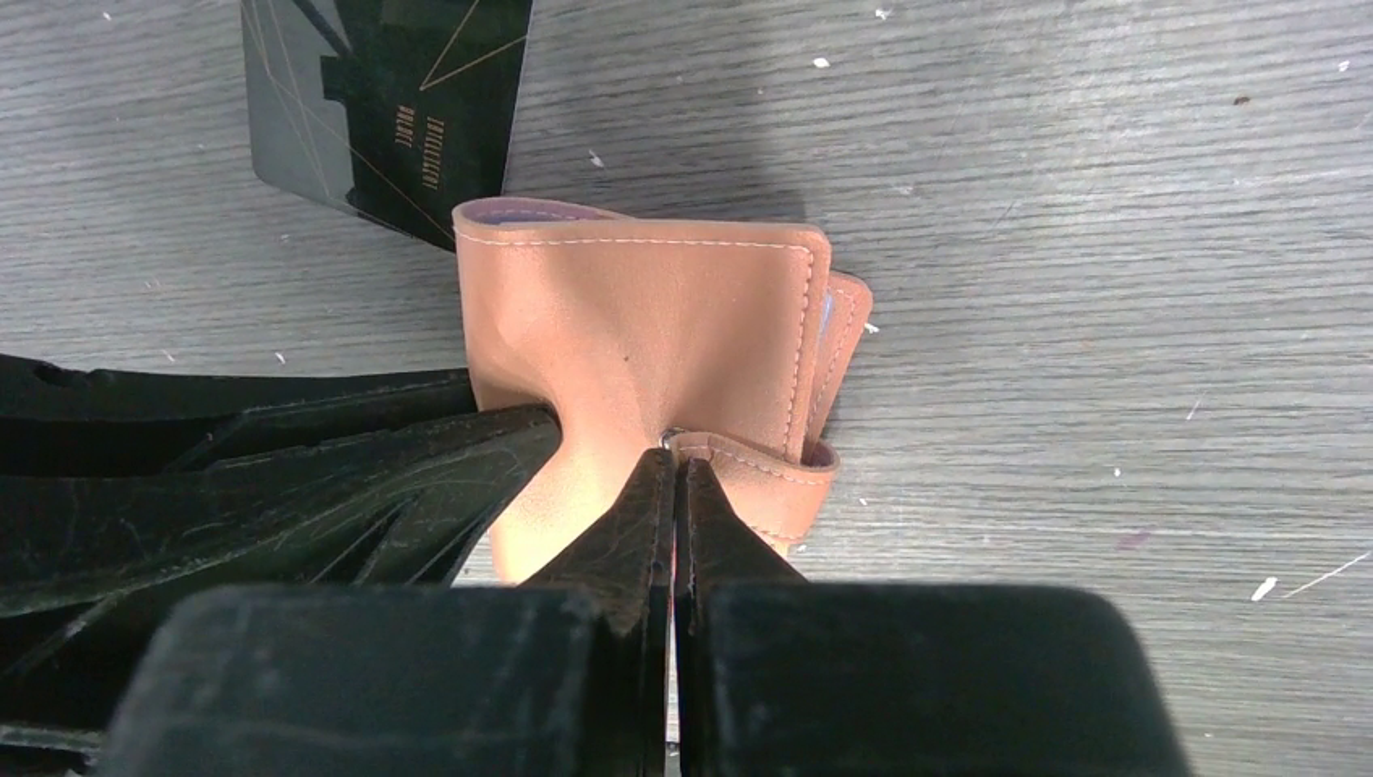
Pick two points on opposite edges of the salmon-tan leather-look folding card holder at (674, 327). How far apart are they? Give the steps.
True size ≈ 8.1 cm
Opposite edges: (475, 392), (852, 353)
Apparent size = sqrt((852 - 475)^2 + (392 - 353)^2) = 379 px
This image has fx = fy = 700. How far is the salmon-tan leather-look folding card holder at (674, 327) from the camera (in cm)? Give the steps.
Distance = focal length * true size / apparent size = 700 * 8.1 / 379 = 15.0 cm
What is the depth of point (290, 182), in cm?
15.0
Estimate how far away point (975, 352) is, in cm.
14.7
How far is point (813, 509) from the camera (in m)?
0.157
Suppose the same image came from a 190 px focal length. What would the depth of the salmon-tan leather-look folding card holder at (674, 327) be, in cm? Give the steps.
Distance = focal length * true size / apparent size = 190 * 8.1 / 379 = 4.1 cm
